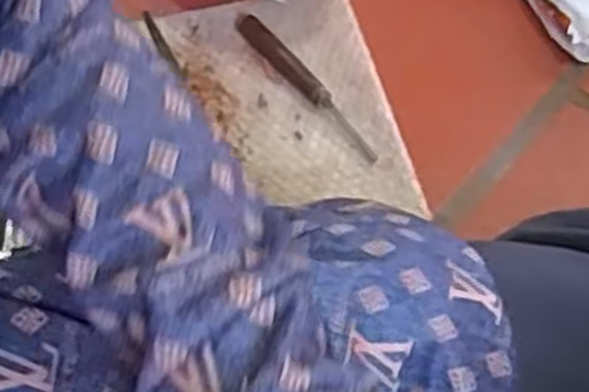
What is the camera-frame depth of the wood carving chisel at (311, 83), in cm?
77.5
